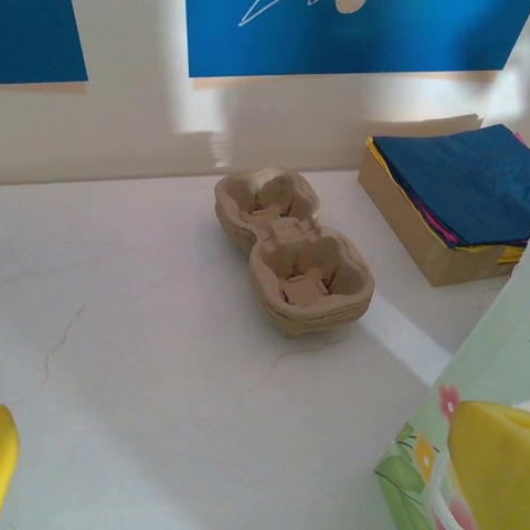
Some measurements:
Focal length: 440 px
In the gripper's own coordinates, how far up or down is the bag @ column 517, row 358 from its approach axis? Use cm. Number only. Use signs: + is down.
3.5
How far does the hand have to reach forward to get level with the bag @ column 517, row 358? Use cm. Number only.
6.9
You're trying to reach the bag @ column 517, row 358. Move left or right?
right
